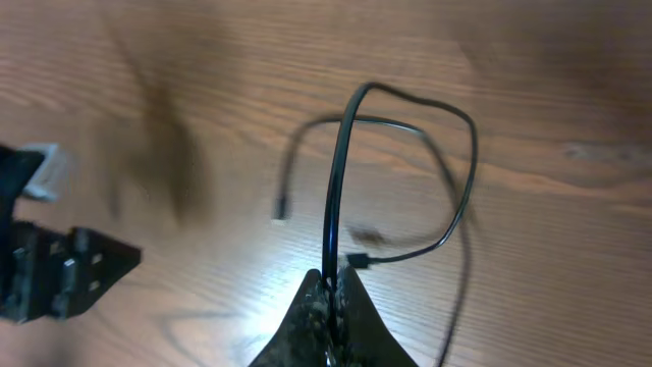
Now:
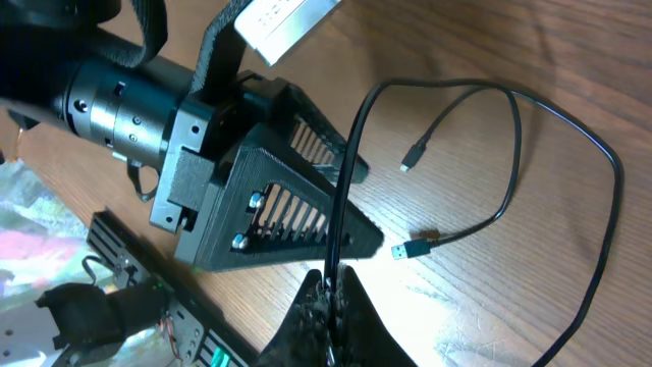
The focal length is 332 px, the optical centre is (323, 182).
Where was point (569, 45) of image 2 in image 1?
[335, 106]
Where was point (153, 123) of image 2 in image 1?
out of view
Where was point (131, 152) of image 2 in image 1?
moved
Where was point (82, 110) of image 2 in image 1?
out of view
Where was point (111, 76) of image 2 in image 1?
out of view
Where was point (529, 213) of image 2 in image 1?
[346, 242]
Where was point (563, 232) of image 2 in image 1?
[374, 250]
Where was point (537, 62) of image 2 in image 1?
[318, 122]
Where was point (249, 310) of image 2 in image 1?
out of view
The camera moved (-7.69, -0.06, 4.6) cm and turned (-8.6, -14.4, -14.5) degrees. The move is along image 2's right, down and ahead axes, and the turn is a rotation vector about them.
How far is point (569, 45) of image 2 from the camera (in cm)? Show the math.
In image 1: (335, 106)
Lens distortion: small
With the camera's turn undone = (335, 106) rotated by (8.6, 14.4, 14.5) degrees = (451, 63)
Disparity in x = 451 − 569 = -118 px
Pixels from centre = 451 − 323 = 128 px
Depth = (focal length × move right − pixels from centre × move ahead) ÷ disparity = (332 × (-7.69) − 128 × 4.6) ÷ (-118) = (-2553.08 − 588.8) ÷ (-118) = -3141.88 ÷ (-118) = 26.6 cm
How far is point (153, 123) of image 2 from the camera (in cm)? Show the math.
In image 1: out of view, so can't triangulate
Depth by eye ≈ 15.2 cm
